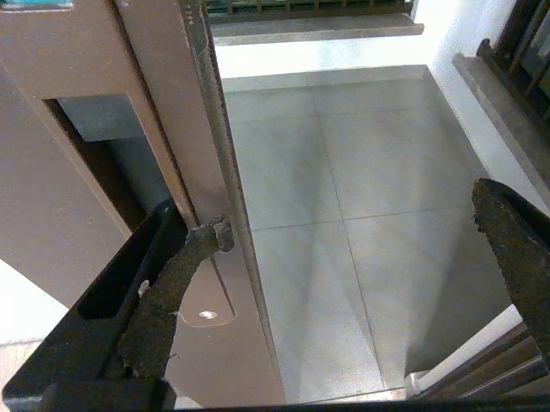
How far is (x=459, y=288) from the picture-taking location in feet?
3.200

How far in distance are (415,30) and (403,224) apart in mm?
709

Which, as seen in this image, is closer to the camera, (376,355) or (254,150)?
(376,355)

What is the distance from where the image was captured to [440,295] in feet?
3.187

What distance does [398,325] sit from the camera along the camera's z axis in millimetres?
943

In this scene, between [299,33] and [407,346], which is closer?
[407,346]

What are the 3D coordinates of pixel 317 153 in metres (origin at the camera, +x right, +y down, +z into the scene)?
(0.146, -0.177, 1.249)

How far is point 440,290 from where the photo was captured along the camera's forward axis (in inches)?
38.54

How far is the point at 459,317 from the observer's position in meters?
0.939

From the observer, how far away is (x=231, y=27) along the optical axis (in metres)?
1.312

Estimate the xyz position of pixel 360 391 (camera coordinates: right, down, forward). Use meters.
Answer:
(0.206, 0.448, 0.873)

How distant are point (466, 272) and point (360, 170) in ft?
1.471

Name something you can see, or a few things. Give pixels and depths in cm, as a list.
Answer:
- balcony floor [353,189]: 116.6 cm
- upright stile [169,131]: 10.9 cm

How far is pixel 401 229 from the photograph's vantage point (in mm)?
1082

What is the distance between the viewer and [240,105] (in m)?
1.388

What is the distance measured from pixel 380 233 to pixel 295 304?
33.1 centimetres

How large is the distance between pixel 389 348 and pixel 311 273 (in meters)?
0.281

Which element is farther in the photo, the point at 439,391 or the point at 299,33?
the point at 299,33
